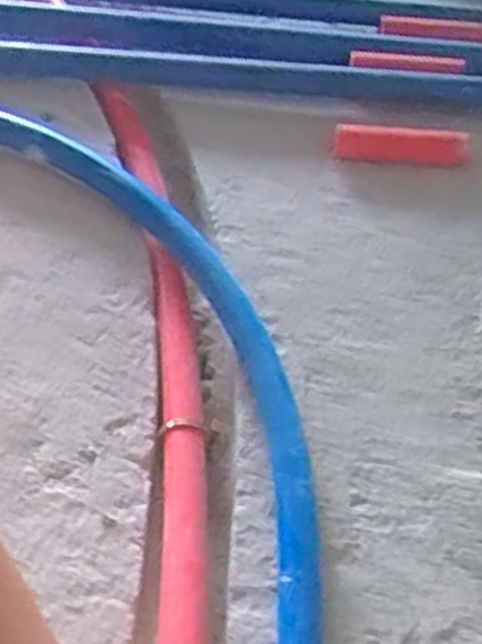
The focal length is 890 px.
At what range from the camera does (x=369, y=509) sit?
427mm

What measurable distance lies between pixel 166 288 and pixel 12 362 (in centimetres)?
9.8

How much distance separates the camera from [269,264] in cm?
52.0

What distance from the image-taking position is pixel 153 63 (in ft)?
1.951

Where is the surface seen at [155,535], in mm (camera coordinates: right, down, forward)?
(-40, 100, 413)

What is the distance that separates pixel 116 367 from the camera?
46.9 centimetres

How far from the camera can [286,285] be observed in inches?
20.06

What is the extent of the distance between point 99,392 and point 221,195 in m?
0.161

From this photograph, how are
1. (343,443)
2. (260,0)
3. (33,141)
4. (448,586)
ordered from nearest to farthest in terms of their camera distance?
(448,586) < (343,443) < (33,141) < (260,0)

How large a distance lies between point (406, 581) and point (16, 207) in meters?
0.314

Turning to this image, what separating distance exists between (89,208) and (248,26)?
0.204 metres

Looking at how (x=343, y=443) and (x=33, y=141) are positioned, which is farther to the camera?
(x=33, y=141)

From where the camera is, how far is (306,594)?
0.380 metres

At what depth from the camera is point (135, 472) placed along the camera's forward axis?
43.1cm

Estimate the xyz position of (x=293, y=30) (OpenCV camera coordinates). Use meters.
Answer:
(0.037, -0.208, 0.649)

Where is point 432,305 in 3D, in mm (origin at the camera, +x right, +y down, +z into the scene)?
(107, -9, 505)

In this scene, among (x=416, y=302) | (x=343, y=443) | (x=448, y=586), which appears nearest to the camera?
(x=448, y=586)

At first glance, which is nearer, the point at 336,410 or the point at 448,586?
the point at 448,586

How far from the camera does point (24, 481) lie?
42.6cm

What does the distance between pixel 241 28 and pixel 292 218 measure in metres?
0.183

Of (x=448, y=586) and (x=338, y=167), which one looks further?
(x=338, y=167)

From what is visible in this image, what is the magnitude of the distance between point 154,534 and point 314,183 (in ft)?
0.830

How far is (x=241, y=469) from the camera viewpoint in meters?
0.435
